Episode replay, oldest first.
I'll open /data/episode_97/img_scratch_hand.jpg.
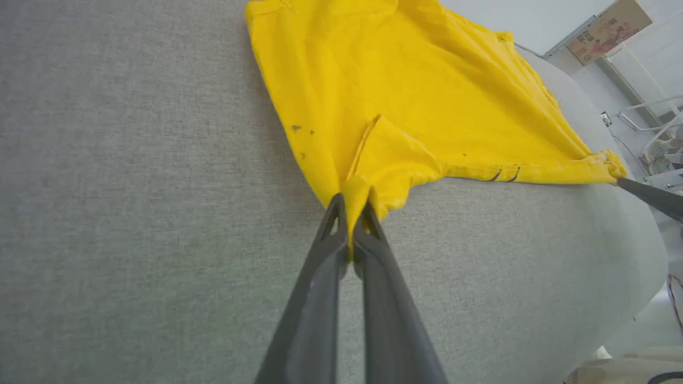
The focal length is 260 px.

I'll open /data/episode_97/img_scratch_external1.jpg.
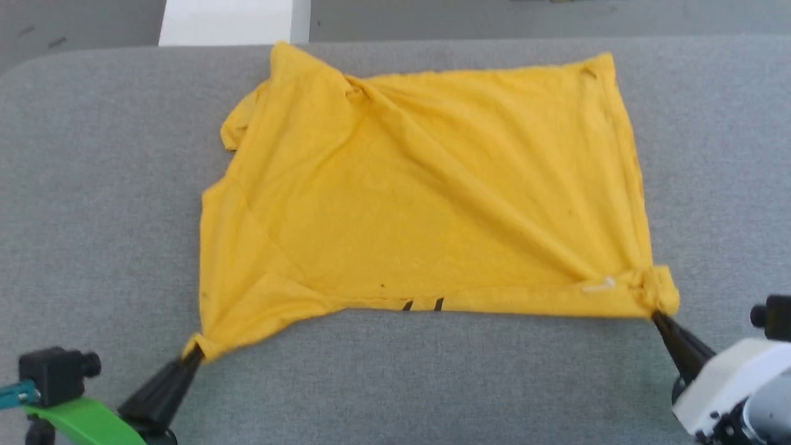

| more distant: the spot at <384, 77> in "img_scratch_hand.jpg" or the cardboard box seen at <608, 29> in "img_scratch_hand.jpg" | The cardboard box seen at <608, 29> in "img_scratch_hand.jpg". |
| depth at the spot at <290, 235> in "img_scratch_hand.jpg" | 14.3 centimetres. |
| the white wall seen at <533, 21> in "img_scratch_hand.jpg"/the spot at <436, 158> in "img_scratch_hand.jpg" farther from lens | The white wall seen at <533, 21> in "img_scratch_hand.jpg". |
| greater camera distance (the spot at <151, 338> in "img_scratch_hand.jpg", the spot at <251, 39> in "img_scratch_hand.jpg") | The spot at <251, 39> in "img_scratch_hand.jpg". |
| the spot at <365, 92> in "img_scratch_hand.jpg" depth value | 20.3 centimetres. |
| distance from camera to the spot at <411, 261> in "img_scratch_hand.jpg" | 17.1 centimetres. |
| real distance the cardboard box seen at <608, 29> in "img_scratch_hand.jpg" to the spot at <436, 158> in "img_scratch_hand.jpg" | 303.4 centimetres. |
